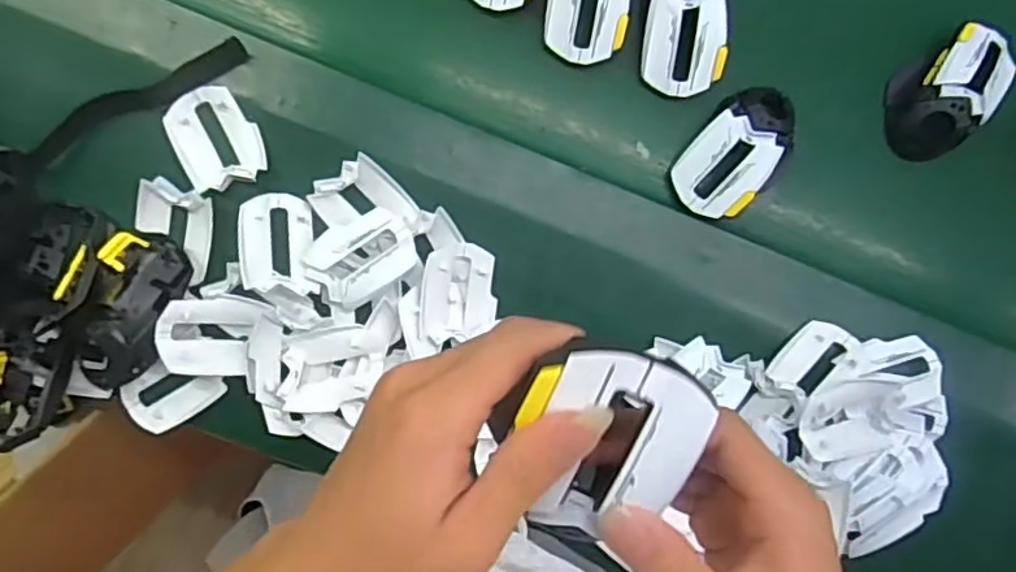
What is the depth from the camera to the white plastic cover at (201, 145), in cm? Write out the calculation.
Edge pixels: (205, 85), (250, 181)
Physical span across the view ~ 8.1 cm
Apparent span = sqrt((250 - 205)**2 + (181 - 85)**2) = 106 px
Focal length ~ 740 px
Depth = focal length * physical span / apparent span = 740 * 8.1 / 106 = 56.5 cm
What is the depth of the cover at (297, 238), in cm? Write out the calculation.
Edge pixels: (272, 193), (272, 289)
Physical span across the view ~ 7.4 cm
Apparent span = 289 - 193 = 96 px
Depth = focal length * physical span / apparent span = 740 * 7.4 / 96 = 57.0 cm
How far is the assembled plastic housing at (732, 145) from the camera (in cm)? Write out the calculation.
Edge pixels: (784, 94), (690, 212)
Physical span across the view ~ 12.0 cm
Apparent span = sqrt((784 - 690)**2 + (212 - 94)**2) = 151 px
Depth = focal length * physical span / apparent span = 740 * 12.0 / 151 = 58.8 cm
